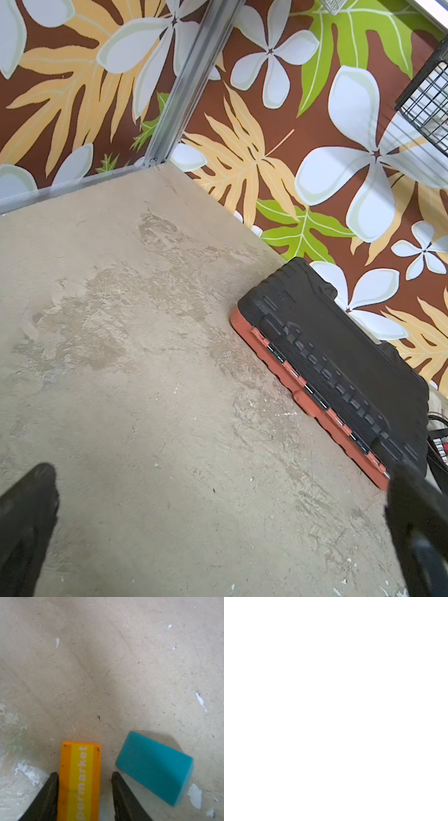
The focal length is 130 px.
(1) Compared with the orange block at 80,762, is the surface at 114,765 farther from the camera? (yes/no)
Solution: yes
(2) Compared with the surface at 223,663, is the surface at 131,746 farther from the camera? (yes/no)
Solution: no
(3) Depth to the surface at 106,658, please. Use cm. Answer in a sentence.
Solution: Relative to the camera, the surface at 106,658 sits at a depth of 11.2 centimetres.
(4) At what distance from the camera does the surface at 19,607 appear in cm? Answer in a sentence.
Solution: The distance from the camera to the surface at 19,607 comes out to 9.8 centimetres.
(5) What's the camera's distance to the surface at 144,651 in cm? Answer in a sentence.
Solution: The surface at 144,651 sits 12.1 centimetres from the camera.
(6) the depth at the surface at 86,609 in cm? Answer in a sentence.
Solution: The range from the camera to the surface at 86,609 is 11.3 centimetres.
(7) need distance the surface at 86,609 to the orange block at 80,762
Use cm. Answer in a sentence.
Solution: The real-world distance between the surface at 86,609 and the orange block at 80,762 is approximately 12.3 centimetres.
